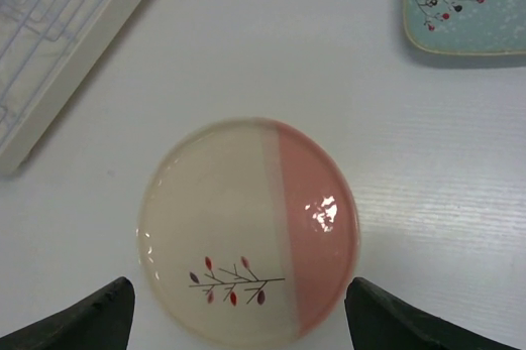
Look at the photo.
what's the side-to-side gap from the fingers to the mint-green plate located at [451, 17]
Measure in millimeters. Right 167 millimeters.
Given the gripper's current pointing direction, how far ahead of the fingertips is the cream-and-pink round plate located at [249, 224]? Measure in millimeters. 158 millimeters.
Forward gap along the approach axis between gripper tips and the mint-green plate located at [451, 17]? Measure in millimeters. 244 millimeters.
